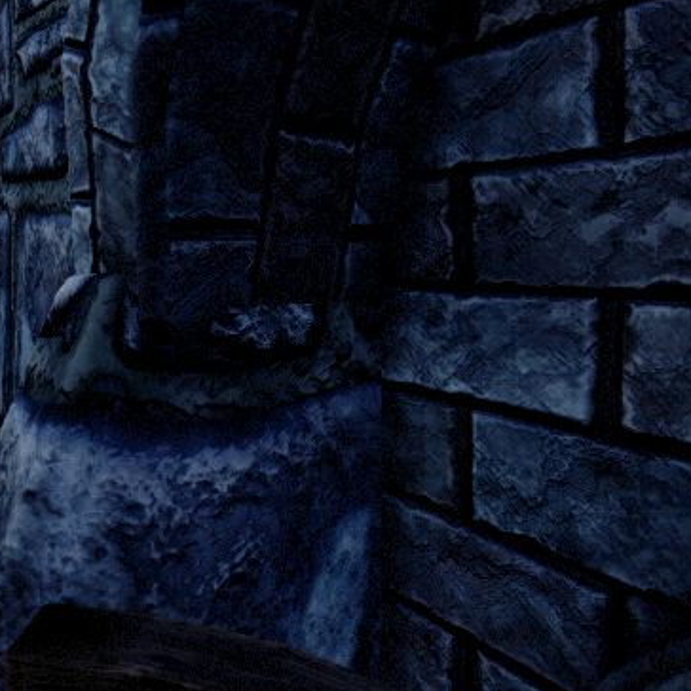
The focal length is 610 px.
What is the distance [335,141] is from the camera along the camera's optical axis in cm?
93

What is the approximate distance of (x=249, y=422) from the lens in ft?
3.15

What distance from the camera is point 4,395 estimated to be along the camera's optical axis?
1732mm

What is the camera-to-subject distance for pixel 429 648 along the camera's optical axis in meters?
1.12

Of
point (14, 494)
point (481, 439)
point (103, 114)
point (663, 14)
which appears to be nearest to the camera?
point (663, 14)

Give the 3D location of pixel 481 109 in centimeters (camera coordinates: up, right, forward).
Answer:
(37, 21, 91)

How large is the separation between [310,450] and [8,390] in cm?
108

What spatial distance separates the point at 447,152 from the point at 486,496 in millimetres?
549

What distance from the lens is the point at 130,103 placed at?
728 mm

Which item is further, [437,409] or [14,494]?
[437,409]

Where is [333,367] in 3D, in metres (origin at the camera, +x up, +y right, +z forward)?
(-0.03, -0.02, 1.06)

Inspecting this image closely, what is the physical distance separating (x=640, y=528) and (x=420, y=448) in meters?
0.37

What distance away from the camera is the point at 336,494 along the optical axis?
3.61 ft

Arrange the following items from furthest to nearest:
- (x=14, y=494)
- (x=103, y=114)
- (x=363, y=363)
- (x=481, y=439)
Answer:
(x=363, y=363) > (x=481, y=439) > (x=14, y=494) > (x=103, y=114)

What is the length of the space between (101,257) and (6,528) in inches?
15.4

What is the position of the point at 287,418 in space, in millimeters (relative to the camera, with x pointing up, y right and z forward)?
(-111, -94, 1009)

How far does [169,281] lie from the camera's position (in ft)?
2.73

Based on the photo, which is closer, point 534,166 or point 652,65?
point 652,65

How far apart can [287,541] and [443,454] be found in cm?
29

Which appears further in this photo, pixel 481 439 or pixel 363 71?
pixel 481 439

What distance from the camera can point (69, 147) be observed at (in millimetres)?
947

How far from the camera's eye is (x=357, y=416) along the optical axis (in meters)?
1.11

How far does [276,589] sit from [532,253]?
2.17 ft
